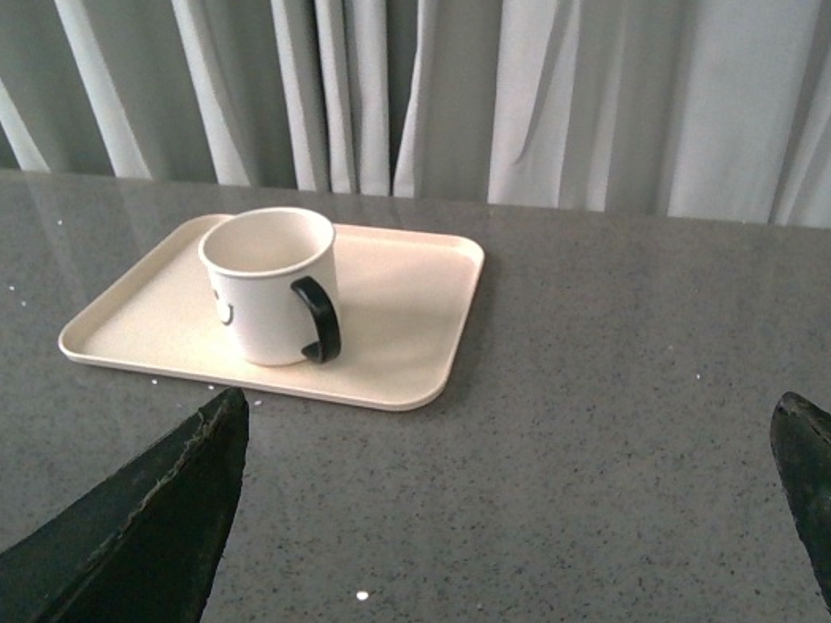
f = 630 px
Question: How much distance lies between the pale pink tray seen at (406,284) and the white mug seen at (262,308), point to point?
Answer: About 15.7cm.

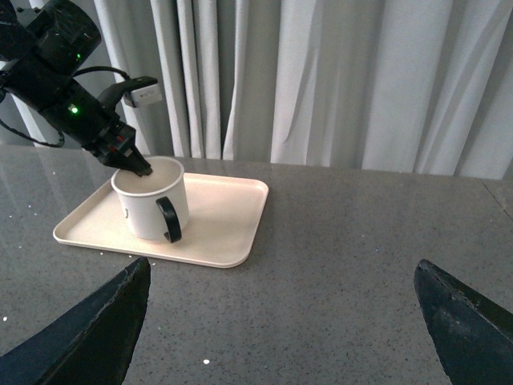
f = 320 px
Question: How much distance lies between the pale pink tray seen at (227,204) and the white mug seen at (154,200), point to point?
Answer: About 16.6cm.

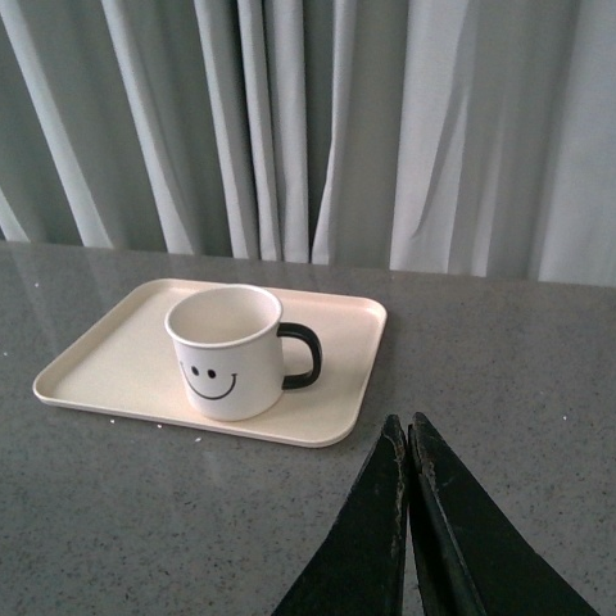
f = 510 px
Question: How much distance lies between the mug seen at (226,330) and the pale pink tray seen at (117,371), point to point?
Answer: About 12.4cm.

